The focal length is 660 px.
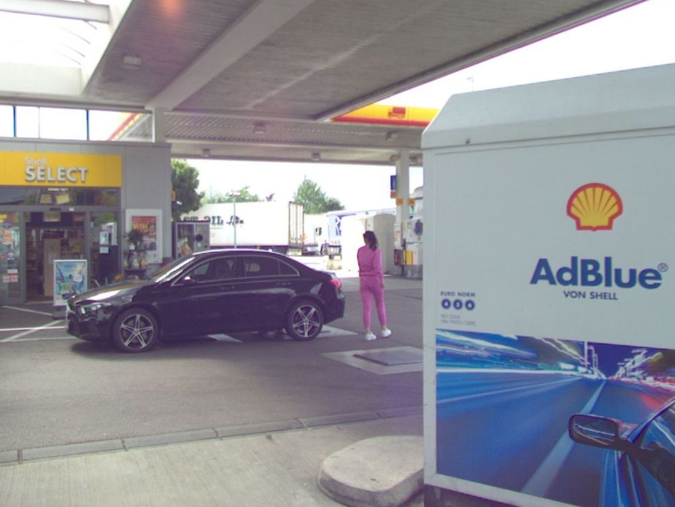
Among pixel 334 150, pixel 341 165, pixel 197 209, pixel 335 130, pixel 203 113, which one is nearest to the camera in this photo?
pixel 203 113

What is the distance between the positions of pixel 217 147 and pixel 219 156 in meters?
2.92

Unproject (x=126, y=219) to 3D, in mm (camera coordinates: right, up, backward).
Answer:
(-5417, 848, -16301)

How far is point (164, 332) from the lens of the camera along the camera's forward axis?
9.51m

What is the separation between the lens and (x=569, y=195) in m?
3.41

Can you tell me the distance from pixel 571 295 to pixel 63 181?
48.0 feet

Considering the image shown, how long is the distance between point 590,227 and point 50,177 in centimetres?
1474

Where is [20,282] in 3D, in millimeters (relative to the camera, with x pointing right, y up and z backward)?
(-7676, -694, -15180)

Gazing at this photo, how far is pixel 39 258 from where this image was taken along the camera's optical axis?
2124cm

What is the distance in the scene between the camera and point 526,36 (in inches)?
133

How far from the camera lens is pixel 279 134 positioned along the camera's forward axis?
870 inches

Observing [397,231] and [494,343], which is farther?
[397,231]

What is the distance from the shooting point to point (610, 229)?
3.29 meters

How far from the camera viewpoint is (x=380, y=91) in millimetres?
16380

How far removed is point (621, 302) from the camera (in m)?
3.29

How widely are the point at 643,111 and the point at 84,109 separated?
50.9 ft

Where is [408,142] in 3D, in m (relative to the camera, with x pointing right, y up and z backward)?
(2.60, 4.03, -24.85)

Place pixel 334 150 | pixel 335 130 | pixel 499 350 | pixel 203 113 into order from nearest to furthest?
pixel 499 350 → pixel 203 113 → pixel 335 130 → pixel 334 150

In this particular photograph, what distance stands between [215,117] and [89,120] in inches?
135

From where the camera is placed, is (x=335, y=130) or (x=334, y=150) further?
(x=334, y=150)

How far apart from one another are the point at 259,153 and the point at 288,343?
58.5 ft

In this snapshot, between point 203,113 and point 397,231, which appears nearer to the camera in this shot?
point 203,113

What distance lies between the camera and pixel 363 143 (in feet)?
81.3
